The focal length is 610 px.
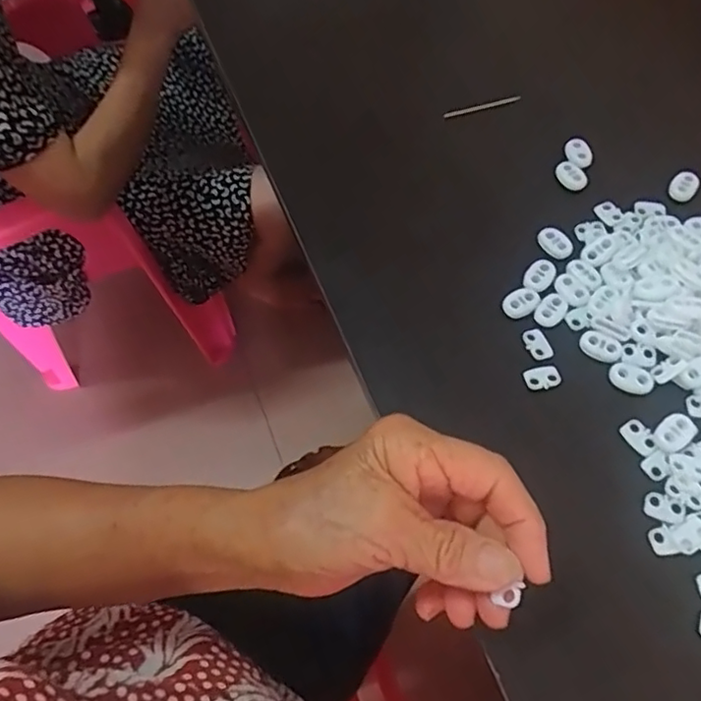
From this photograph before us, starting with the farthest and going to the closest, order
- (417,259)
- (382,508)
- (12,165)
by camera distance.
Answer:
(417,259) → (12,165) → (382,508)

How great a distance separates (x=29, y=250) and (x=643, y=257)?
2.737ft

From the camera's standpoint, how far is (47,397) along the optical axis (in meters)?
1.964

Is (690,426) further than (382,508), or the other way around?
(690,426)

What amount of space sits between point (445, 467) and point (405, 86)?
63.9 centimetres

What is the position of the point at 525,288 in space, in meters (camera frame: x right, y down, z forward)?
(0.103, -0.036, 0.357)

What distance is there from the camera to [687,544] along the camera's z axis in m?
0.289

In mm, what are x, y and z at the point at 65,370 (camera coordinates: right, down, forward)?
(-565, 39, 1206)

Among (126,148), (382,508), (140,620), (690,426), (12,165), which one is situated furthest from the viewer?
(126,148)

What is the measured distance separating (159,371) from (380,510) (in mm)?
1132

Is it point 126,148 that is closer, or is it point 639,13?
point 639,13

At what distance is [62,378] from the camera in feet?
3.957

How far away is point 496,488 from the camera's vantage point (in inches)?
9.52

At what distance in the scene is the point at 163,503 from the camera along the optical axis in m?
0.281

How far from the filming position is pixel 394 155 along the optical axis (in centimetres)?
88.9

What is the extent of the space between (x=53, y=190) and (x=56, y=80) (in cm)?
32.4

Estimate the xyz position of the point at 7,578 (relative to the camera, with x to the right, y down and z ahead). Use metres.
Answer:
(-0.170, 0.113, 0.304)

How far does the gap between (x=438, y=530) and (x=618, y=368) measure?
0.515 ft

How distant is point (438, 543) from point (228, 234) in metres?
0.713

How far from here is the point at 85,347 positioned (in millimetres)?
1227

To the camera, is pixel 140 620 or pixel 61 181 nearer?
pixel 140 620

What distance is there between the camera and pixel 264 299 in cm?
121.1

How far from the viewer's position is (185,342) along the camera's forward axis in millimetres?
1243
